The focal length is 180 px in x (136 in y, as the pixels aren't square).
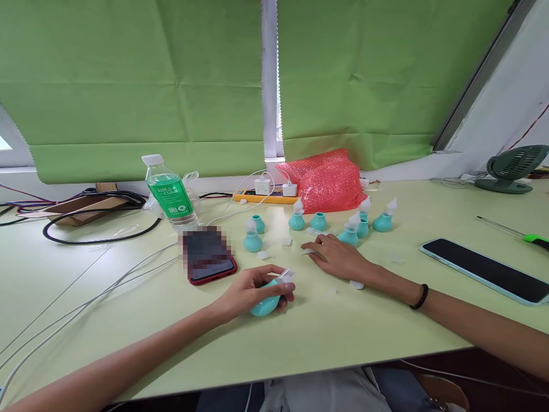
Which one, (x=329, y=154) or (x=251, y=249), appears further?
(x=329, y=154)

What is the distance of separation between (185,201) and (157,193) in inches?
2.18

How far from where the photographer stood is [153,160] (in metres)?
0.325

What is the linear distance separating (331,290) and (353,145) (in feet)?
1.886

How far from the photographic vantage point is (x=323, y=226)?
0.426 meters

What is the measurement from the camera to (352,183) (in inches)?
20.85

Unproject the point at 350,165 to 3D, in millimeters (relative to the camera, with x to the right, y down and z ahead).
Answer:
(220, -154, 540)

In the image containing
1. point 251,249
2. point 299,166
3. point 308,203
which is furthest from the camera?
point 299,166

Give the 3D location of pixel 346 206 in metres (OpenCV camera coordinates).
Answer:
(0.207, 0.003, 0.532)

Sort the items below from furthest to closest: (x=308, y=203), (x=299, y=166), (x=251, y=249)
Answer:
(x=299, y=166) → (x=308, y=203) → (x=251, y=249)

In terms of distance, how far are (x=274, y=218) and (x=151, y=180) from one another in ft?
0.978

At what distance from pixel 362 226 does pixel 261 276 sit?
250 mm

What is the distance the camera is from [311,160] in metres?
0.600

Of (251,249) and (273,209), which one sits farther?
(273,209)

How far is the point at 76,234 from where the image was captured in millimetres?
423

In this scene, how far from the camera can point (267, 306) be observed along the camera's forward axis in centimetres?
22.9

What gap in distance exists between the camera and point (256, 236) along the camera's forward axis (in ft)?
1.167

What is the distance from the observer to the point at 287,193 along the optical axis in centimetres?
54.4

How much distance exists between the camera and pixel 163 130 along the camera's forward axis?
20.74 inches

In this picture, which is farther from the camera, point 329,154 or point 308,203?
point 329,154

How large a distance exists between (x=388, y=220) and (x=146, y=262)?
1.673 ft

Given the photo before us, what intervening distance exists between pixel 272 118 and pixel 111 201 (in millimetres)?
594

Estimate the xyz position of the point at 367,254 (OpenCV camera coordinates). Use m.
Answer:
(0.179, 0.124, 0.356)
